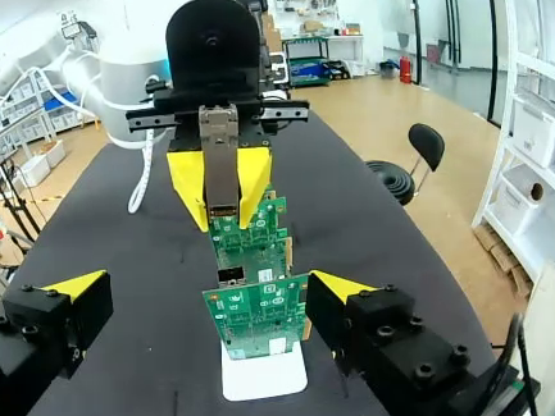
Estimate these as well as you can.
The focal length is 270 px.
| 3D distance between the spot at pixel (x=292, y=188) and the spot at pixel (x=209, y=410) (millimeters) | 366 |
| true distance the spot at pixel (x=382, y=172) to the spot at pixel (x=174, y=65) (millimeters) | 1172 |
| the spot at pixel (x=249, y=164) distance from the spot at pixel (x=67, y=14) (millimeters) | 4920 |
